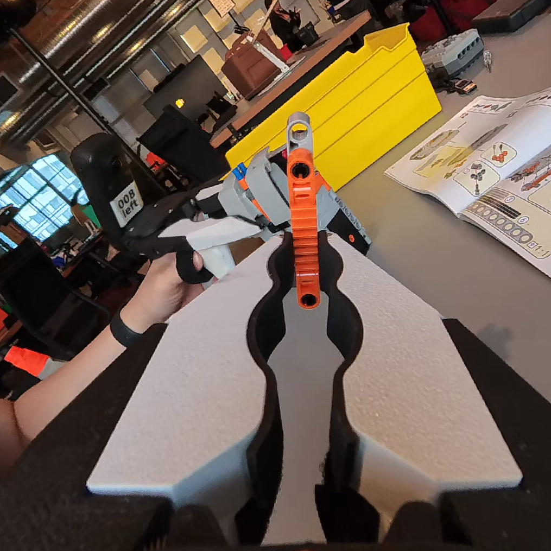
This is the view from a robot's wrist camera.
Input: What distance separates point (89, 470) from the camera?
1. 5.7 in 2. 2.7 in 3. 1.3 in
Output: 2.
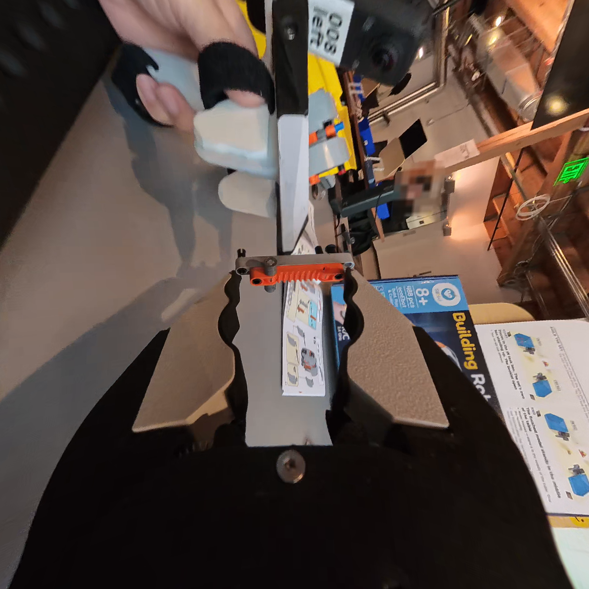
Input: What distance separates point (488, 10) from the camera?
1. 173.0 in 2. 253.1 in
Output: 1.
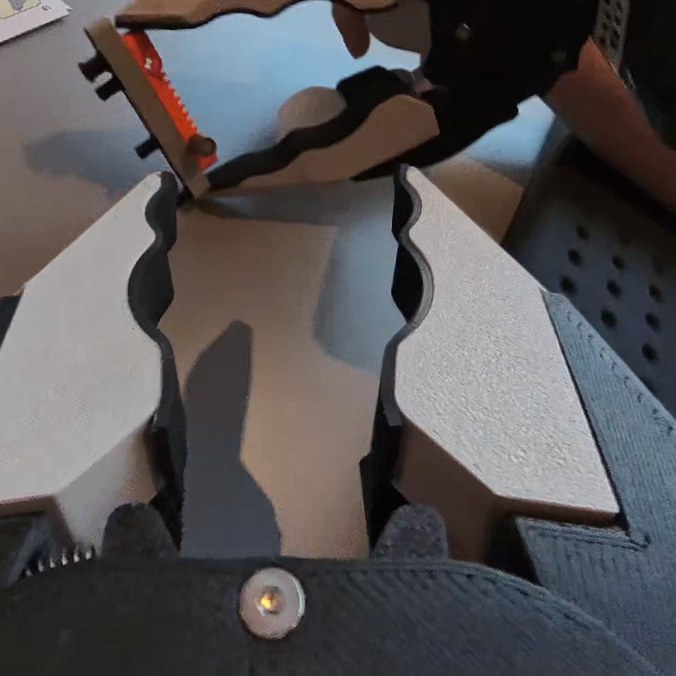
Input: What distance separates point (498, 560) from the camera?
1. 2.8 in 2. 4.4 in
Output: 1.
